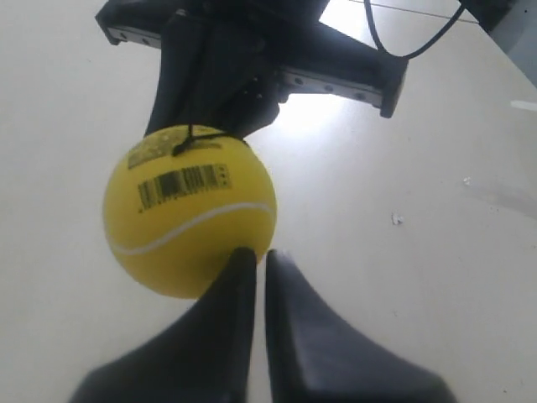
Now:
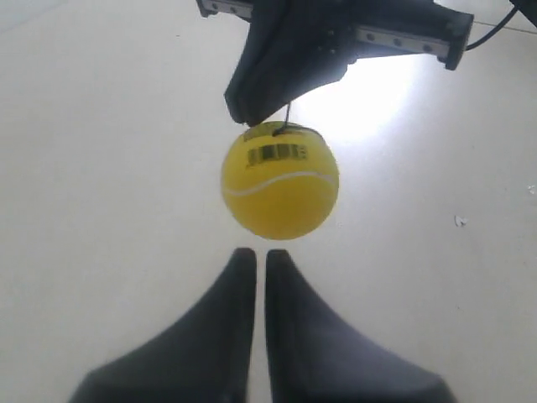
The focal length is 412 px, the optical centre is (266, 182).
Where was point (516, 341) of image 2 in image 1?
[453, 346]
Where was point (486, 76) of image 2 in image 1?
[424, 67]
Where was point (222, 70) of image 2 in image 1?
[152, 68]
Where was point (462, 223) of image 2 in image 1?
[399, 221]
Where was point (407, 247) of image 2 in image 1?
[344, 253]
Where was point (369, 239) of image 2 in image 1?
[305, 247]
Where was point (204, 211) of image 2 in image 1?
hidden
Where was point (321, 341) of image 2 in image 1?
on the gripper
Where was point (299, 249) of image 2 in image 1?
hidden
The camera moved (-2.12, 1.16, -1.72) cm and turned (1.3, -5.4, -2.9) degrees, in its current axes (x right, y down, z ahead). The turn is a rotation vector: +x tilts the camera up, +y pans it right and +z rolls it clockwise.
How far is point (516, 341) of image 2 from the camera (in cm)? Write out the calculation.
Same point in image 1: (453, 346)
Lens distortion: small
Without the rotation = (453, 346) rotated by (-1.3, 5.4, 2.9) degrees = (495, 376)
Disparity in y = 376 - 341 = 35 px
Pixels from centre = 376 - 182 = 194 px
Depth = (focal length * move down - pixels from centre * move ahead) / disparity = (412 * 1.16 - 194 * (-1.72)) / 35 = (477.92 - (-333.68)) / 35 = 811.6 / 35 = 23.2 cm
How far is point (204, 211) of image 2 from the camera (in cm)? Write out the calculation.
Same point in image 1: hidden, so can't triangulate
Depth by eye ~ 27.6 cm
